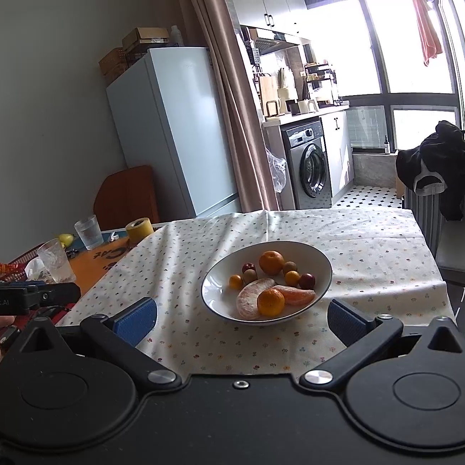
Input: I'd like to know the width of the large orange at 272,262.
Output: For the large orange at 272,262, the width is 4.3 cm.
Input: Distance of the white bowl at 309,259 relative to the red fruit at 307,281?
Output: The 3D distance between the red fruit at 307,281 and the white bowl at 309,259 comes to 5.5 cm.
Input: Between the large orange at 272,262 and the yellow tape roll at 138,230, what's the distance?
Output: The direct distance between the large orange at 272,262 and the yellow tape roll at 138,230 works out to 46.9 cm.
